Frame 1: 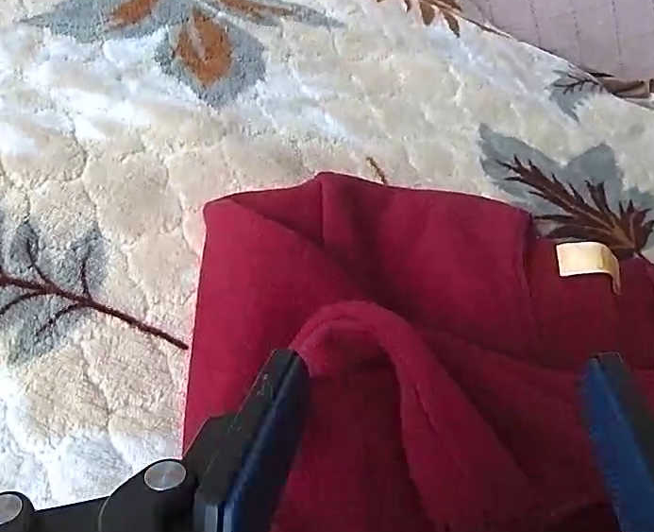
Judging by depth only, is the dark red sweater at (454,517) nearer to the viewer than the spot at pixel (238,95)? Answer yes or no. Yes.
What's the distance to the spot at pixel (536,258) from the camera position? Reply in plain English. It's 274 millimetres away.
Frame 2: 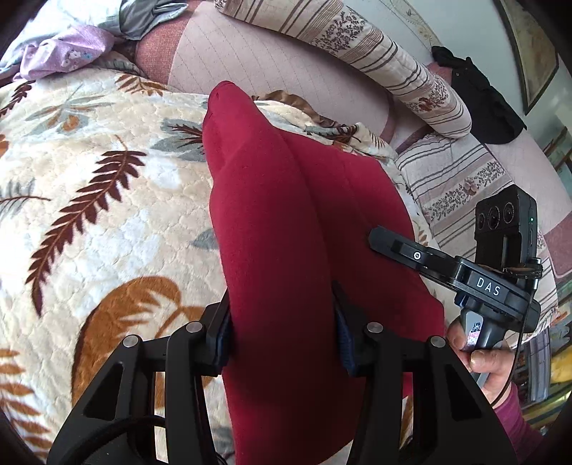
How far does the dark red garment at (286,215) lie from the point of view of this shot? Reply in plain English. 106 millimetres or so.
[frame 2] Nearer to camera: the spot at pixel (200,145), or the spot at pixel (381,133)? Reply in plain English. The spot at pixel (200,145) is the nearer one.
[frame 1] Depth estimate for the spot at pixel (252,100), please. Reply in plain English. Its depth is about 262 millimetres.
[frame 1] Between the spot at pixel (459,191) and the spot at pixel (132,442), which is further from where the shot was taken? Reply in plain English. It would be the spot at pixel (459,191).
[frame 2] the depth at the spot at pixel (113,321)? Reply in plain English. It's about 130 millimetres away.
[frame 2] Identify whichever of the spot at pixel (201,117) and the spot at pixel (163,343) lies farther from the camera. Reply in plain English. Looks like the spot at pixel (201,117).
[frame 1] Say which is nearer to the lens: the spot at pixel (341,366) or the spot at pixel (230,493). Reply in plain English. The spot at pixel (230,493), I think.
